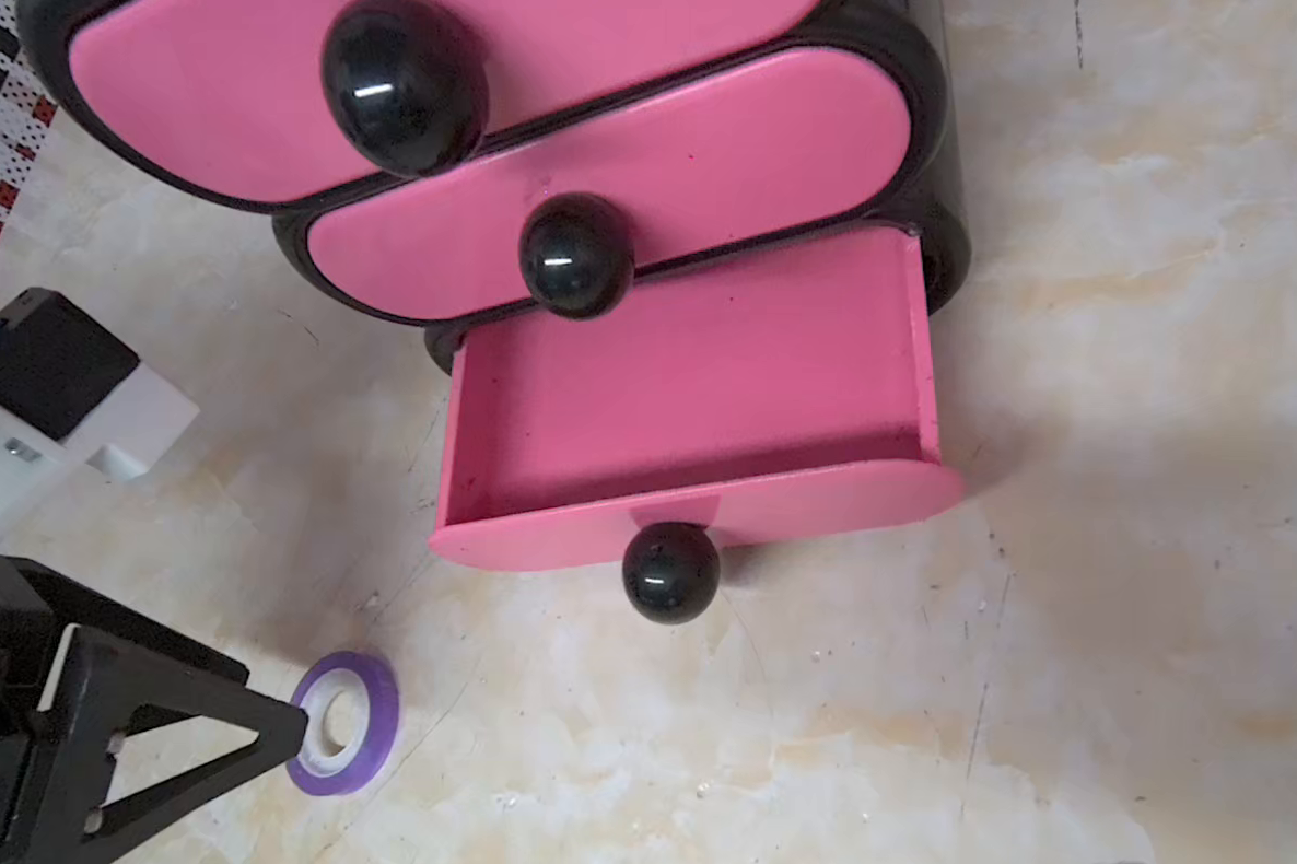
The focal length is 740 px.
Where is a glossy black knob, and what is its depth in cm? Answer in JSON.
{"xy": [407, 90], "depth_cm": 14.4}
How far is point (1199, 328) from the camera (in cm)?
23.0
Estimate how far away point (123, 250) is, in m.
0.501
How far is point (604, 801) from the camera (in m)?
0.260
